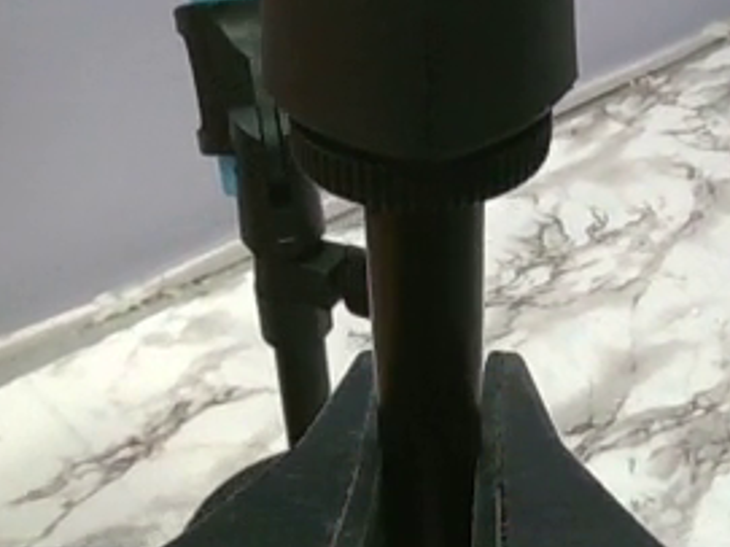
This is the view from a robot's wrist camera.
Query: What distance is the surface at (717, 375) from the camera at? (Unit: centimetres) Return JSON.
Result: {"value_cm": 47.3}
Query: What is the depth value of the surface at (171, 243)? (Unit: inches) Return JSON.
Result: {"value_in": 22.8}
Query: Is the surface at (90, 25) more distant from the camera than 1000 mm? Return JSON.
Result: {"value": false}
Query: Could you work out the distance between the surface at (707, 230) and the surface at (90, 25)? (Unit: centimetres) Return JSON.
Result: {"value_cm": 33.5}
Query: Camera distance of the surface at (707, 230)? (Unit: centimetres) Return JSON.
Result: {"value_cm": 57.0}
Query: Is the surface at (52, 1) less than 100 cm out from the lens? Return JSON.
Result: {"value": true}
